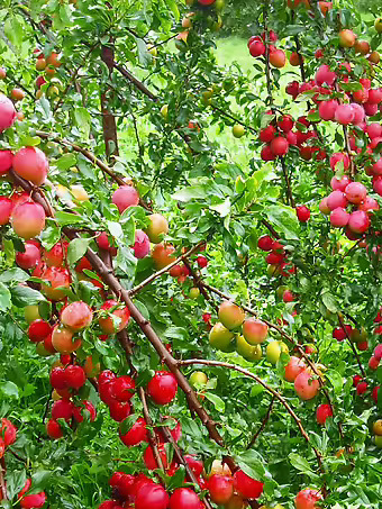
**What distance separates the ripe red fruit at 32,164 from the camera?**
34.9 in.

**Depth reading at the brown branch at 264,385?**
38.6 in.

**how far between the ripe red fruit at 32,164 and the brown branch at 264,385**
12.3 in.

**Calculate the distance from point 229,171 to the green leaf at 284,219.**
3.5 in.

**More than 60 in between the camera and the green leaf at 284,219? Write 1 for yes and 0 for no.**
0

